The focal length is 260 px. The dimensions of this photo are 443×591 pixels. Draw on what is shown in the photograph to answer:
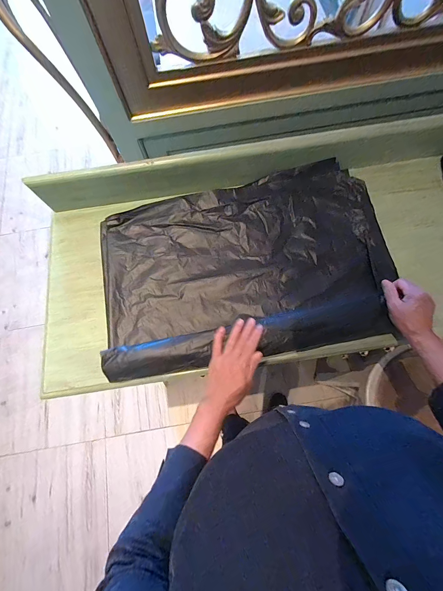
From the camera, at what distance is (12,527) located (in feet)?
3.599

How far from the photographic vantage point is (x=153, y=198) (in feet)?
1.910

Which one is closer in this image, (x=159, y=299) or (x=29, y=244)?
(x=159, y=299)

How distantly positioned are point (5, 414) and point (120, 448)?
0.591 meters

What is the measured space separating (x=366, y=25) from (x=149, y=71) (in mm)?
457

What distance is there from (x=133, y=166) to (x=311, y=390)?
1.153 m

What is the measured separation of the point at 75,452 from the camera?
46.39 inches

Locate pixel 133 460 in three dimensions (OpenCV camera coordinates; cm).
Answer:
(-39.5, 73.8, 115.6)

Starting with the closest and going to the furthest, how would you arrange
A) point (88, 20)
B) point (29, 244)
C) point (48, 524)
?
1. point (88, 20)
2. point (48, 524)
3. point (29, 244)

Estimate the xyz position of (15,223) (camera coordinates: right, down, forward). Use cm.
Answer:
(-124.1, -43.3, 155.6)

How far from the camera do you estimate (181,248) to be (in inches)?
22.41

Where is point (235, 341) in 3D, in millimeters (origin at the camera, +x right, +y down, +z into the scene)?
(25, 80, 451)

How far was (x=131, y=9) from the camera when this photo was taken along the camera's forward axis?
0.467m

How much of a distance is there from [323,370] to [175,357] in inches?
38.65

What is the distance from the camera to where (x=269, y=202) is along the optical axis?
0.581m

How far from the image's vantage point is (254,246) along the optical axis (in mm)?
559

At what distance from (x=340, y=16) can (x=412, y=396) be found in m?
0.912

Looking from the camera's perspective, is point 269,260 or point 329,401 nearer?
point 269,260

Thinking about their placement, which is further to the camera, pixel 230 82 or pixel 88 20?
pixel 230 82

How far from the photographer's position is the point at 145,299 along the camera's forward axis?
0.540m

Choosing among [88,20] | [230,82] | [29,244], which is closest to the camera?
[88,20]

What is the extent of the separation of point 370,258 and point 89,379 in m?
0.616

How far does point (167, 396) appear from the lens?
1238 mm
